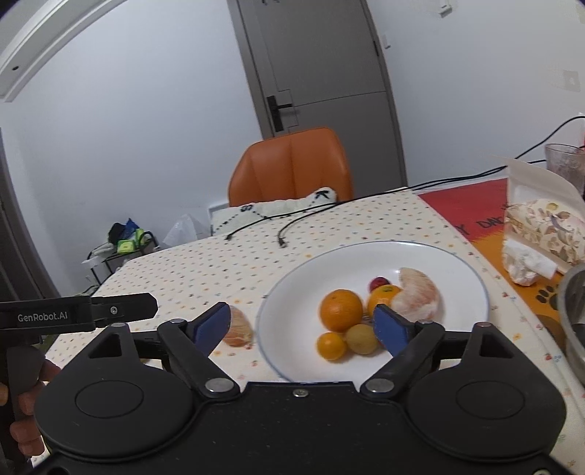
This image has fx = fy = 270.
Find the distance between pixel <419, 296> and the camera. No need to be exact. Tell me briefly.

Roughly 0.2 m from the viewpoint.

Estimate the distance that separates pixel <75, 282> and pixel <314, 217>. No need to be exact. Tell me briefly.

Around 2.7 m, point to point.

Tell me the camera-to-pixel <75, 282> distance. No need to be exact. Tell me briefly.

Roughly 2.0 m from the viewpoint.

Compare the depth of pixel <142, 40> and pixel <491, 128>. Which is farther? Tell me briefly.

Pixel <142, 40>, it's more distant.

